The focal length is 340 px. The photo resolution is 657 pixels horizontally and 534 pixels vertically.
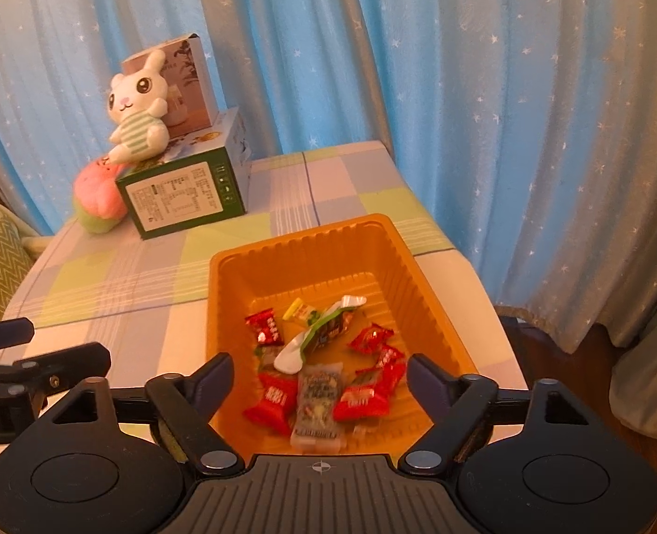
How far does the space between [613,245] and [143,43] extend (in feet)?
4.444

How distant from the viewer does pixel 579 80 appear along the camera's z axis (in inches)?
22.08

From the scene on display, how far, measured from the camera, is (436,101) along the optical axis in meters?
0.723

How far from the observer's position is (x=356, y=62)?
24.93 inches

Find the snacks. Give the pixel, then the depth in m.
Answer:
(318,403), 0.291 m

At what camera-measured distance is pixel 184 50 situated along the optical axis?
49.5 cm

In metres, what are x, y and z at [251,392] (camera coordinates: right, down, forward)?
(-0.074, 0.122, 0.319)

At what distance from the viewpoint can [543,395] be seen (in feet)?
0.242

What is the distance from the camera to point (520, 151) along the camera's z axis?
739mm

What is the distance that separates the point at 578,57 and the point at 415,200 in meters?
0.552

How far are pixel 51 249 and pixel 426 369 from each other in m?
0.841

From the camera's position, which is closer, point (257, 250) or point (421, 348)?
point (421, 348)

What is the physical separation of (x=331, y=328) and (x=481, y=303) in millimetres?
175

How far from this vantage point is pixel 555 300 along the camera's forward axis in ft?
3.370

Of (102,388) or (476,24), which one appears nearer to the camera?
(102,388)

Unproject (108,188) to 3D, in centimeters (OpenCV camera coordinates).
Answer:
(-41.2, -15.0, 55.3)

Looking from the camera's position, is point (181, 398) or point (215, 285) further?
point (215, 285)

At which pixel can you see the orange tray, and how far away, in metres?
[224, 288], 0.374 metres

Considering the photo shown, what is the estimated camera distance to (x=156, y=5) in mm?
585
